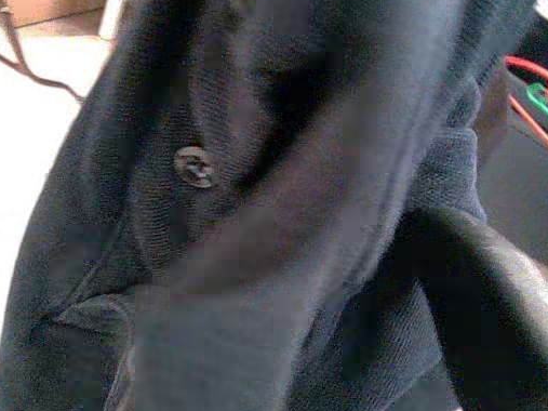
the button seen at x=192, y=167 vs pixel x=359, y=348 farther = pixel x=359, y=348
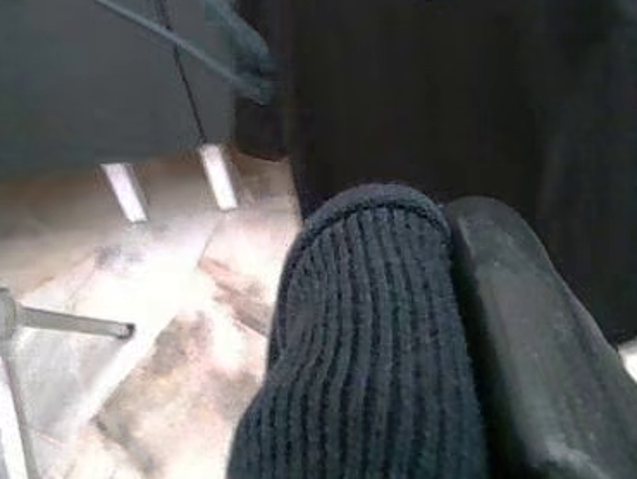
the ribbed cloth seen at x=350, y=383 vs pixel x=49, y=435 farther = pixel x=49, y=435
